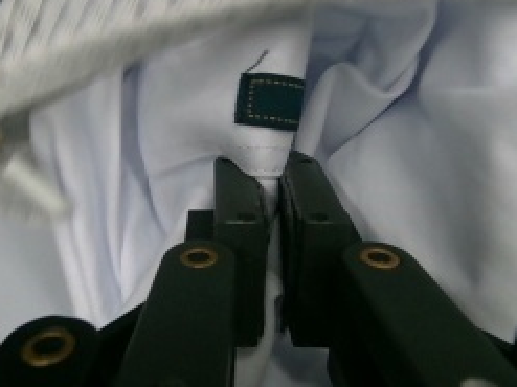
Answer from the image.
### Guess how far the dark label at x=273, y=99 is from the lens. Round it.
I'd say 9 cm.

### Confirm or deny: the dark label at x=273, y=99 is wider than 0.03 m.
No

